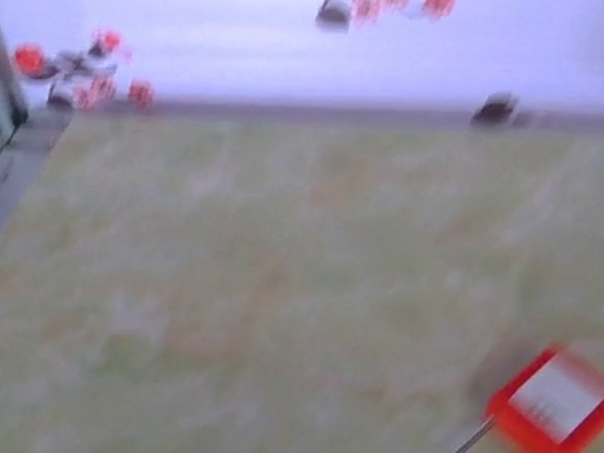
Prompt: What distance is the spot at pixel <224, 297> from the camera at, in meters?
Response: 0.351 m

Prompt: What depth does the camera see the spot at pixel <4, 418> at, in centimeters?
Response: 30.0 cm

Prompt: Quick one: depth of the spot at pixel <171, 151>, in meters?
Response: 0.452 m

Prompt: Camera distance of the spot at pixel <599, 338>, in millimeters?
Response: 323 mm

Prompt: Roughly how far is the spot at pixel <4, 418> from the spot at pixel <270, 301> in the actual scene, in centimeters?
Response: 14.4 cm

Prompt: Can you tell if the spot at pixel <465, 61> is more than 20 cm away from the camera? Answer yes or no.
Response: yes

